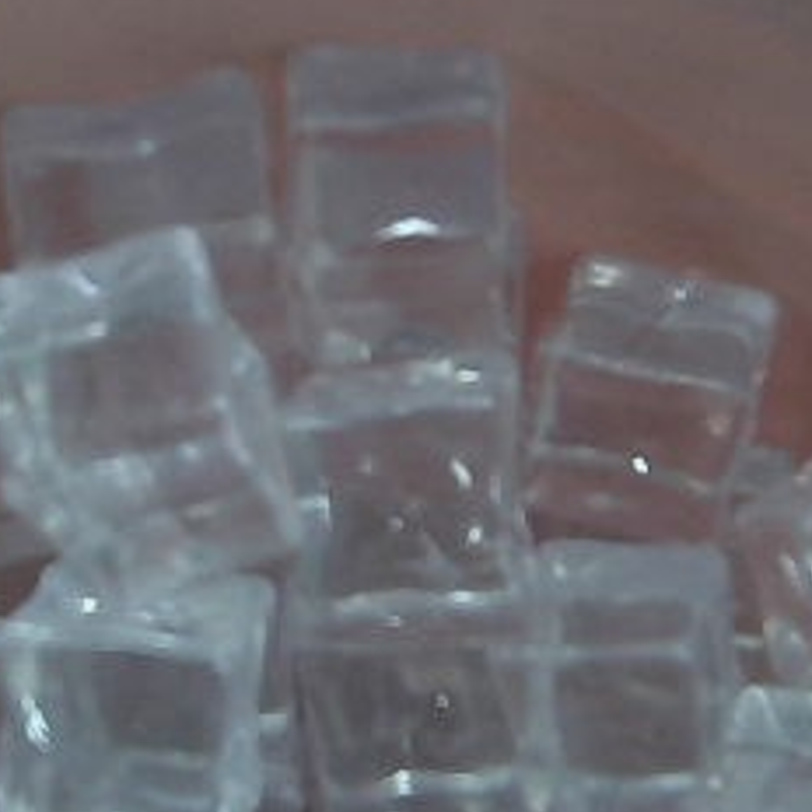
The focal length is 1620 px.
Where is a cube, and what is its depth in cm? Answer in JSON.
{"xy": [656, 355], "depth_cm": 16.1}
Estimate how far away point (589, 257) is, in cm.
16.2
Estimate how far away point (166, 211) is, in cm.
14.6
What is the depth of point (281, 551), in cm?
15.1
